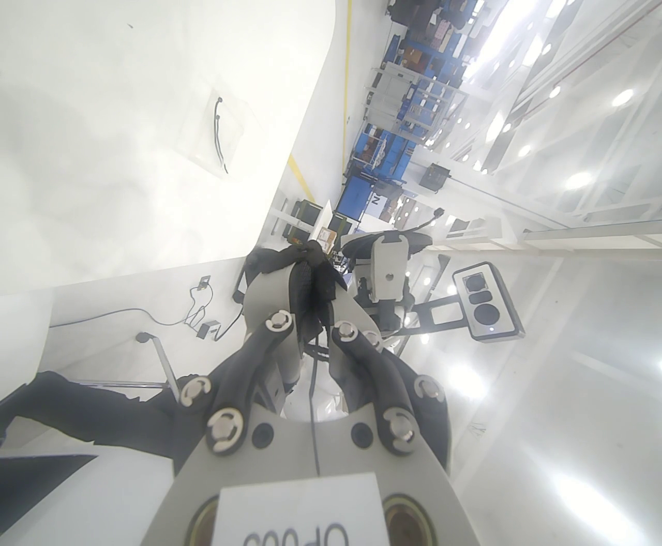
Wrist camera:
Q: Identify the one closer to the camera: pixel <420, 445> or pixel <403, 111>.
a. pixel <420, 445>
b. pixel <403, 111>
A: a
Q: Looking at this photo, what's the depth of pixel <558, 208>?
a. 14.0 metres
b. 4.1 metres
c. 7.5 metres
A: b
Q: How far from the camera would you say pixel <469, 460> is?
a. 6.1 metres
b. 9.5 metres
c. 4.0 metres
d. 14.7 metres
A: c
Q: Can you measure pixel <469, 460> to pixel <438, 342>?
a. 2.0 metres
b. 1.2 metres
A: a
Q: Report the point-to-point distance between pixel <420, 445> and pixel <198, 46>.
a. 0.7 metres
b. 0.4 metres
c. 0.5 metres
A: b
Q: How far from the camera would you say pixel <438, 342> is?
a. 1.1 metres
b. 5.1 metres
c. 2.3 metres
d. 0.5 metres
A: b
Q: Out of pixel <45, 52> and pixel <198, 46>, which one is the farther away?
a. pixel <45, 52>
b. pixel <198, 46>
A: b
